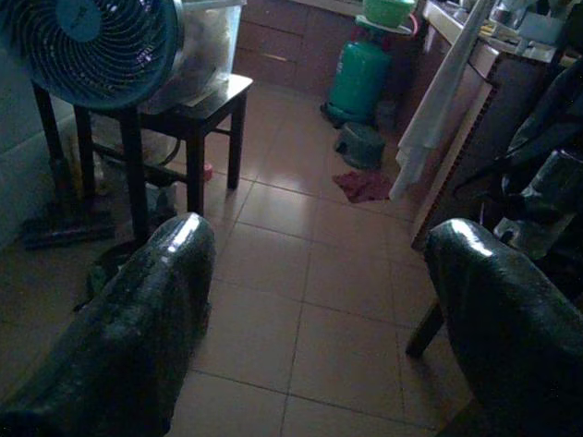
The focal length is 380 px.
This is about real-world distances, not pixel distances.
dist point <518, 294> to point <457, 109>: 1.185 m
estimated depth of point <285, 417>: 0.761 m
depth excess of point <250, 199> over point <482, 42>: 0.245 m
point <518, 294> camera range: 0.066 m
